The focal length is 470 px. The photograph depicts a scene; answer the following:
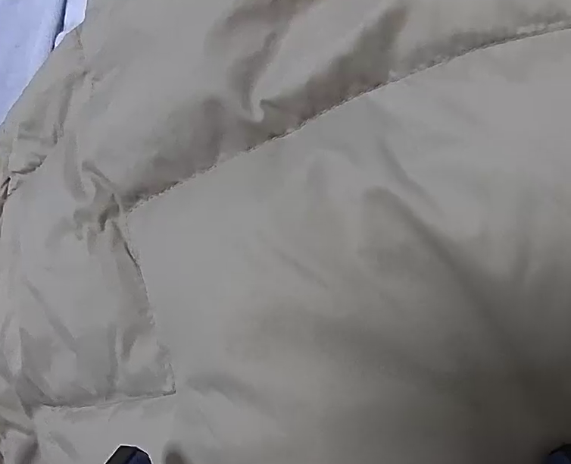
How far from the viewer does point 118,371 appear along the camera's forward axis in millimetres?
138

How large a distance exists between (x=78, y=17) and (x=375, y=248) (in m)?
0.360

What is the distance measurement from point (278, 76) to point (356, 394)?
0.077 meters

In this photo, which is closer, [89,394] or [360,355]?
[360,355]

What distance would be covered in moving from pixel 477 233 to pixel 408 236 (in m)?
0.014

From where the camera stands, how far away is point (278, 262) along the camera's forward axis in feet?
0.353

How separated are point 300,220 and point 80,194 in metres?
0.080

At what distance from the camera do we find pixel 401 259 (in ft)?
0.311

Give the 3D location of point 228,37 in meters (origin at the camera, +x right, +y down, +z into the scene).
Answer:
(-0.016, -0.052, 0.116)

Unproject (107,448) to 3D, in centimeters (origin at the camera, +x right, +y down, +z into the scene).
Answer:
(-6.6, 7.3, 14.5)

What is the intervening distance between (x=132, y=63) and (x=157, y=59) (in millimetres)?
14

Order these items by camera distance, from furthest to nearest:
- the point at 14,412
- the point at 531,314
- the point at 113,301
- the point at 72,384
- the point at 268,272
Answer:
1. the point at 14,412
2. the point at 72,384
3. the point at 113,301
4. the point at 268,272
5. the point at 531,314

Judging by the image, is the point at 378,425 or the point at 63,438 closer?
the point at 378,425

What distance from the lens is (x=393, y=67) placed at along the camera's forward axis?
10.1 cm

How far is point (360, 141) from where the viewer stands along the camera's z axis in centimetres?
10.2

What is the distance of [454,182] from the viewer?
92 millimetres

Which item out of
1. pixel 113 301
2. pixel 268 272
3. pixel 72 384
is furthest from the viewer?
pixel 72 384

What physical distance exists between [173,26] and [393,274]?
9.9cm

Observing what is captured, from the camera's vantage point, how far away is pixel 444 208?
0.092 m

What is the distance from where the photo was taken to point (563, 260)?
81 millimetres

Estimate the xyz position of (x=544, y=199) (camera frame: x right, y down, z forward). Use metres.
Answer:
(0.051, -0.008, 0.083)

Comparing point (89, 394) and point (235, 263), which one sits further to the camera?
point (89, 394)

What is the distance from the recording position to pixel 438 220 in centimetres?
9.2
